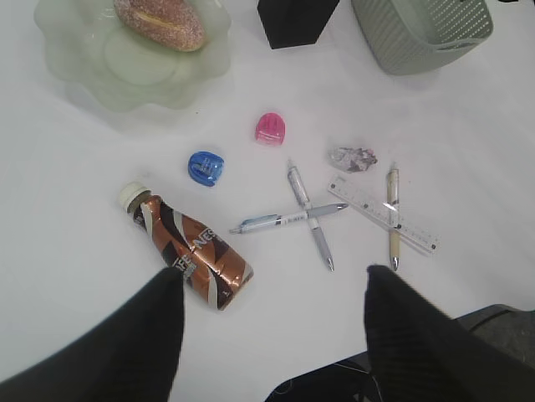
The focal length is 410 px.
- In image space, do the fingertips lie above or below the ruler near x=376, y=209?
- below
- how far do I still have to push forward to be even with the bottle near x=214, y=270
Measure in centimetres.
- 25.3 cm
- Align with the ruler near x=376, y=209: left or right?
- right
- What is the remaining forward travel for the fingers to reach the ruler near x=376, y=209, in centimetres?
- 39.6 cm
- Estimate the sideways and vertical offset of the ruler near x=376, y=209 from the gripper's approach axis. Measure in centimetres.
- right: 13.8 cm, down: 15.1 cm
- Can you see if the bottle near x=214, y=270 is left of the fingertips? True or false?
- true
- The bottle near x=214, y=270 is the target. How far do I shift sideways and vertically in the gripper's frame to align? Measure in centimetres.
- left: 5.8 cm, down: 15.3 cm
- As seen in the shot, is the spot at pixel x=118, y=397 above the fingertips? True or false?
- false
